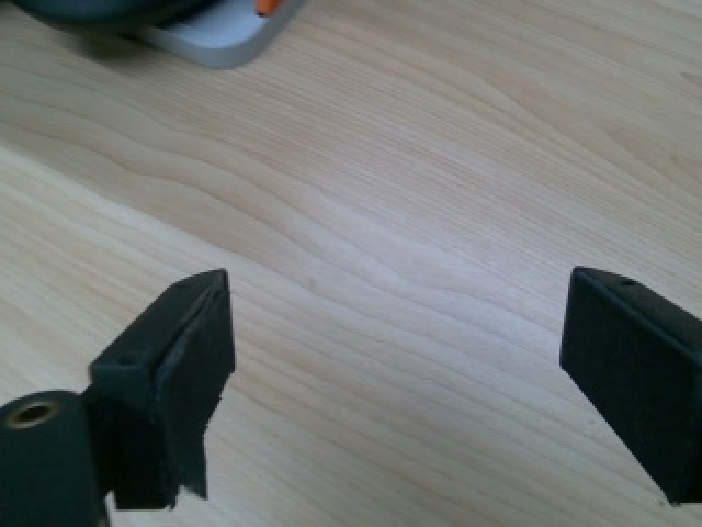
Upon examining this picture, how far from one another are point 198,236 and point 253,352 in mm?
55

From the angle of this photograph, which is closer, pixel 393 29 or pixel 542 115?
pixel 542 115

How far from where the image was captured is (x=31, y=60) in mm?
235

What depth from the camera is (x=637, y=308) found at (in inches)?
3.13

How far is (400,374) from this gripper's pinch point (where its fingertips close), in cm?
6.8

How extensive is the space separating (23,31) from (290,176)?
0.166m

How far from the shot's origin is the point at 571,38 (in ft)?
0.809

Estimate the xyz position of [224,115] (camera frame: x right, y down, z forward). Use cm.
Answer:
(-5.8, -6.9, 22.1)

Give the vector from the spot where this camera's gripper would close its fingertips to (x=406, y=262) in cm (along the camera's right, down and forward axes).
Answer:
(1.2, -0.7, 7.8)

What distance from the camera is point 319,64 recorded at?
236 mm

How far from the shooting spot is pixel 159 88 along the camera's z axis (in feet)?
0.747

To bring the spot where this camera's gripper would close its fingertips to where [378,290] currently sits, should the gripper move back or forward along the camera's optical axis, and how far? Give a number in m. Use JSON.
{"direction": "forward", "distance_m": 0.073}

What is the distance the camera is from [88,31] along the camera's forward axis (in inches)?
8.18

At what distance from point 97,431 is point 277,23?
23.0cm

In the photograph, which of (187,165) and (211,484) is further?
(187,165)

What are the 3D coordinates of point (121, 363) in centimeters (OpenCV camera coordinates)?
(-3.1, 1.3, 6.4)

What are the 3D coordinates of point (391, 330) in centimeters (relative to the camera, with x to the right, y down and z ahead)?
(1.5, 2.5, 17.8)

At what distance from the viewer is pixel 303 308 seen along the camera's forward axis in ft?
0.595

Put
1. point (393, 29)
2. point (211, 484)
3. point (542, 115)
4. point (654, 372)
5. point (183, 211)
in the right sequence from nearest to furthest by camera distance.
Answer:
point (654, 372)
point (211, 484)
point (183, 211)
point (542, 115)
point (393, 29)

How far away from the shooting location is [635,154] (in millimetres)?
214

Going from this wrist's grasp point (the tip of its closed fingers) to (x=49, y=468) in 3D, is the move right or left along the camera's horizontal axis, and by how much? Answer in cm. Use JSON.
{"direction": "left", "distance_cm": 4.4}

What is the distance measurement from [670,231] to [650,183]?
0.081ft

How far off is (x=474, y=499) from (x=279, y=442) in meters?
0.067

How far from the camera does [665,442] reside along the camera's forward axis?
0.239ft

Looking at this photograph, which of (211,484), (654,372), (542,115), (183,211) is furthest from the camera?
(542,115)

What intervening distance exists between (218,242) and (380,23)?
0.148 meters

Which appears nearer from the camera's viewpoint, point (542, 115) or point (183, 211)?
point (183, 211)
